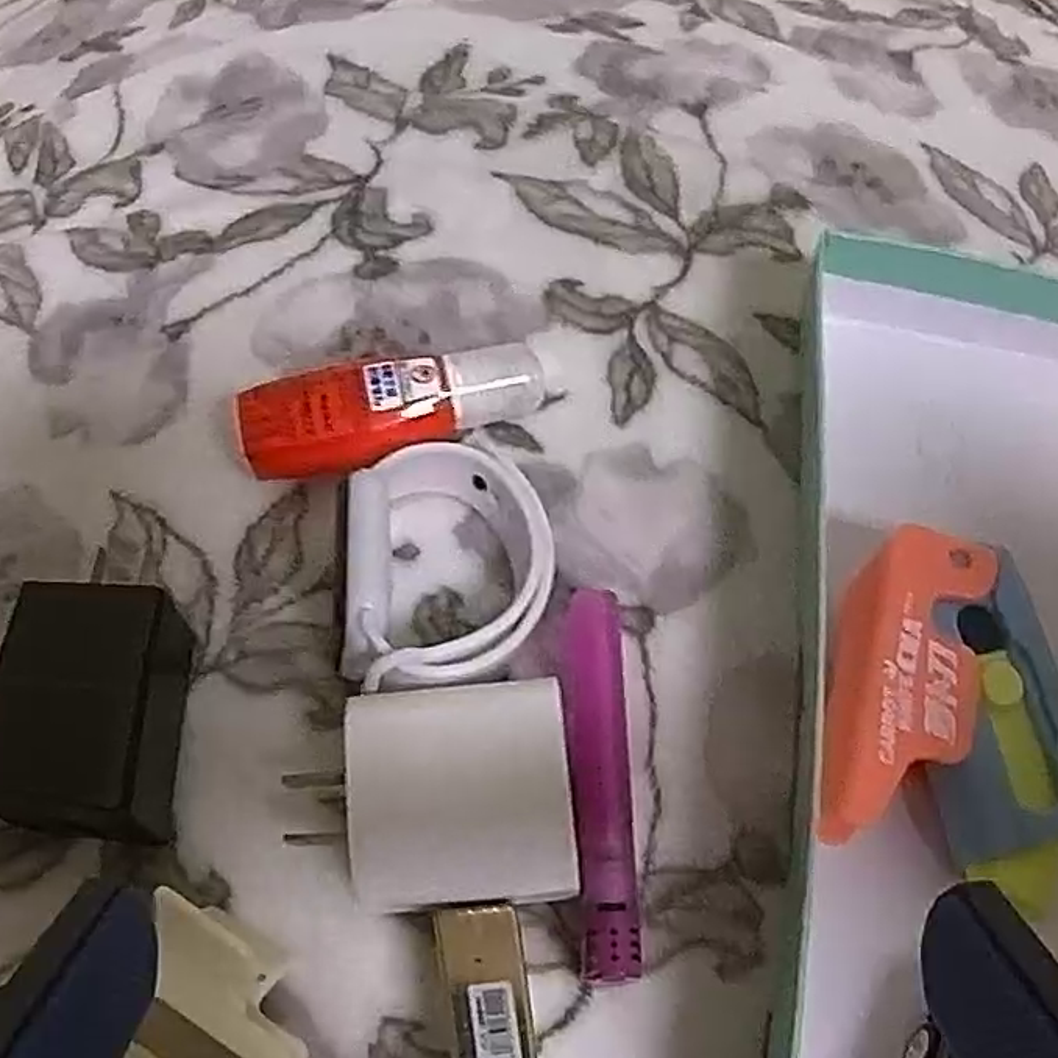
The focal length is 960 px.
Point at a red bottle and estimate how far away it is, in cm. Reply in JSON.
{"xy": [367, 409], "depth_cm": 21.9}
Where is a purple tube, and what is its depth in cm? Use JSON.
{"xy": [601, 784], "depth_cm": 18.3}
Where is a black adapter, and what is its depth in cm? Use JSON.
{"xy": [86, 713], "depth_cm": 17.8}
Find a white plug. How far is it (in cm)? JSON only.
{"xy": [461, 799], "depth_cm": 17.3}
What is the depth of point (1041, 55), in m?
0.324
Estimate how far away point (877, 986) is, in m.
0.178
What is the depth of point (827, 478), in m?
0.229
